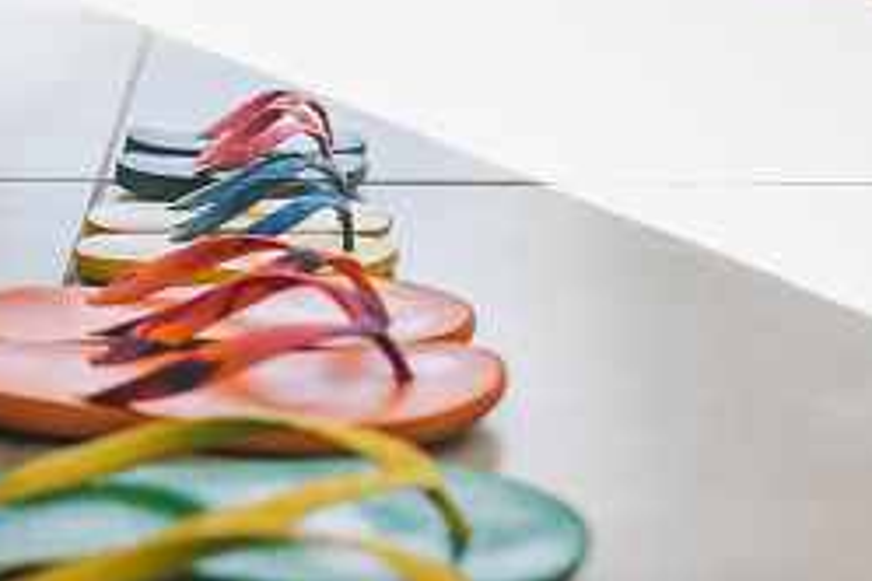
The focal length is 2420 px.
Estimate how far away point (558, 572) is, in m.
0.854
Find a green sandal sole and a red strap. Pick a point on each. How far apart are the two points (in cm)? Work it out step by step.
Green sandal sole: at (169, 495), depth ≈ 90.4 cm
Red strap: at (243, 358), depth ≈ 96.7 cm
Gap in the image plane ≈ 5.9 cm
Depth gap = 96.7 − 90.4 = 6.3 cm
Total distance = √(gap in the image plane² + depth gap²) = √(5.9² + 6.3²) = 8.6 cm
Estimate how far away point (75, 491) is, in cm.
90.3
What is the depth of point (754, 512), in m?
0.943
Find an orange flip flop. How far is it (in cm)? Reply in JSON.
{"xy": [236, 379], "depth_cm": 100.9}
